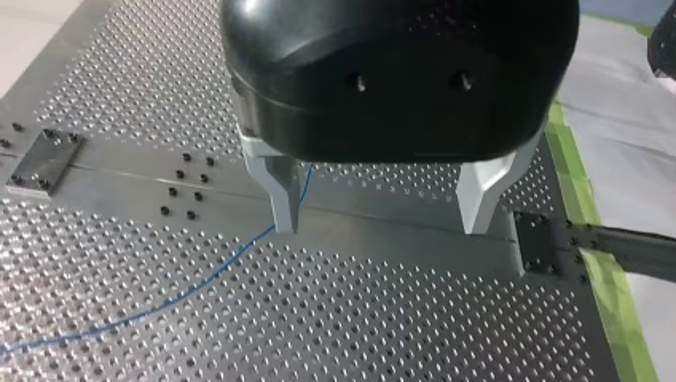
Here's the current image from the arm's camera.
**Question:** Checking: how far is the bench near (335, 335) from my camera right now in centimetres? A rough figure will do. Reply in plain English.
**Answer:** It's roughly 52 cm from the lens.

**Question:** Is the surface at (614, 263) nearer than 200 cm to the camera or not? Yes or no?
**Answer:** Yes.

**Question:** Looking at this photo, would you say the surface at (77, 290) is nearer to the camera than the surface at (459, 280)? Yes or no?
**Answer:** Yes.

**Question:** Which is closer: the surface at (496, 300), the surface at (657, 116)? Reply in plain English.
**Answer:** The surface at (496, 300) is nearer.

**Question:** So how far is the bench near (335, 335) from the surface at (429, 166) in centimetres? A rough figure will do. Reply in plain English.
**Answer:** Best guess: 30 cm.

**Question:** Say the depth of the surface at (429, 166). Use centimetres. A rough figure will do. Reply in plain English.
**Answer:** The camera is 70 cm from the surface at (429, 166).

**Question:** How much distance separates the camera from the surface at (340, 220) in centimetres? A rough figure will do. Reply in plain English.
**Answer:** 61 cm.

